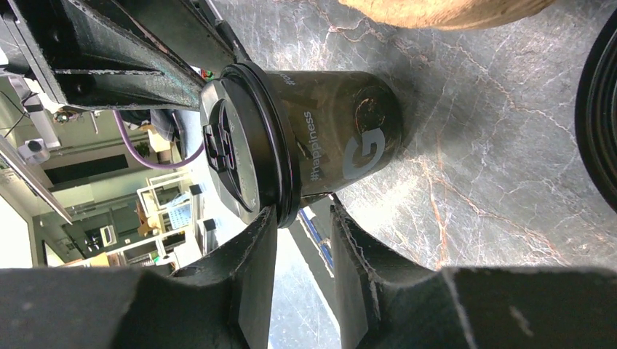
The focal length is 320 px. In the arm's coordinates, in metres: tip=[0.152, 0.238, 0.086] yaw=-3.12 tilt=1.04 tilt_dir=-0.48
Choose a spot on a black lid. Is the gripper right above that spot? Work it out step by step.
Black lid: pixel (249, 154)
Where the gripper would land: (303, 210)
Gap right in the image ≈ -0.009 m
Gap up in the image ≈ 0.031 m
Image right, in the arm's axes = (cos(yaw), sin(yaw)) = (cos(-3.12), sin(-3.12)) = (-1.000, -0.022)
Image up, in the arm's axes = (-sin(yaw), cos(yaw)) = (0.022, -1.000)
Move = gap right × image right + gap up × image up = -0.009 × (-1.000, -0.022) + 0.031 × (0.022, -1.000) = (0.010, -0.031) m
Target = tip + move = (0.152, 0.238) + (0.010, -0.031) = (0.162, 0.207) m
Distance to move = √(0.010² + (-0.031)²) = 0.033 m
Lined up (within 0.02 m)? 0.033 ≥ 0.02, so no
